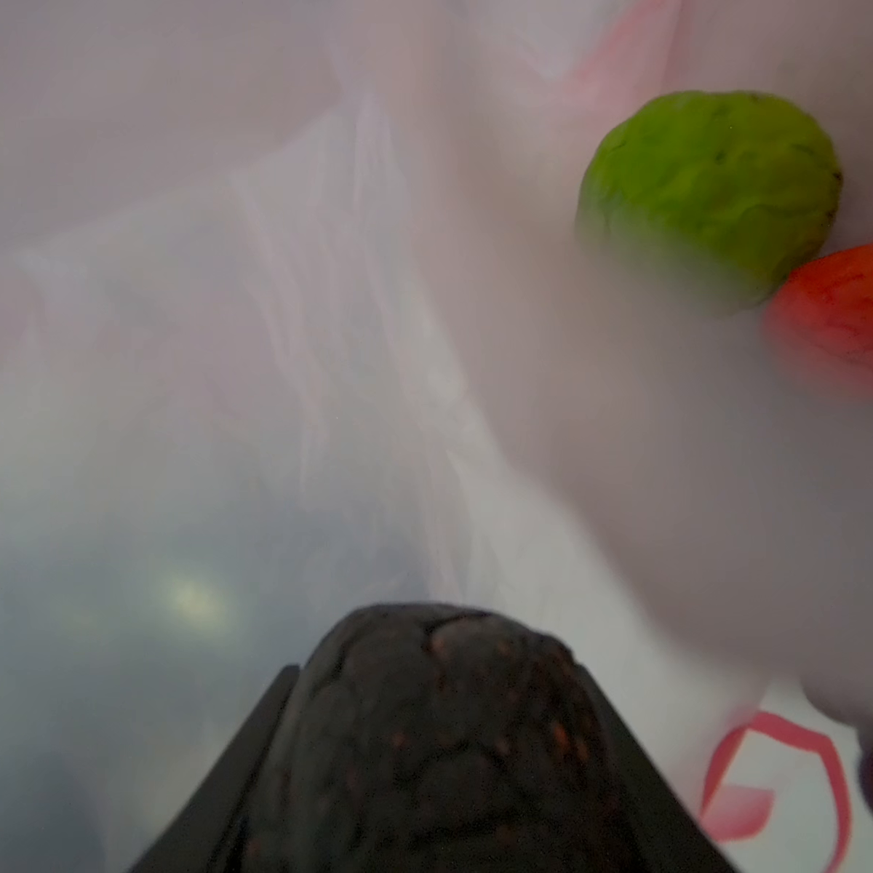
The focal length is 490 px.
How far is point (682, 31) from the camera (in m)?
0.183
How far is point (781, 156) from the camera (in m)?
0.124
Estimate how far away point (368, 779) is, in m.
0.060
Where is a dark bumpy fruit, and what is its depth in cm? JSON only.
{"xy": [439, 762], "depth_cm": 6.0}
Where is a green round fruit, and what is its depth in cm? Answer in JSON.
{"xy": [715, 177], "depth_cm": 12.6}
